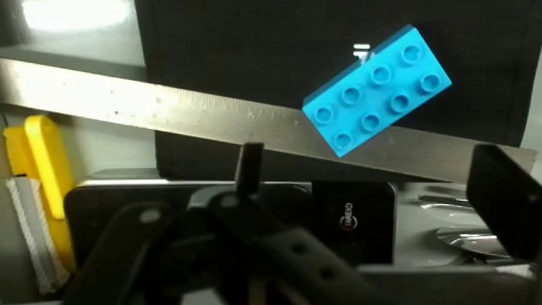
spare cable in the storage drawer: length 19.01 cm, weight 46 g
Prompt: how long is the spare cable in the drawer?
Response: The spare cable is 19.01 cm long.

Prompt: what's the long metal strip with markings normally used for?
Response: It's normally used for measuring lengths and drawing straight lines.

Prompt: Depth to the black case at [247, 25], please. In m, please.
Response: 0.239

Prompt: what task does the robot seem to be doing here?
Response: probably picking up or placing a toy brick

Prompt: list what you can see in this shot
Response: A blue toy brick, a metal ruler, a yellow-handled item with pale bristles, some black items, shiny metal pieces and dark gripper parts.

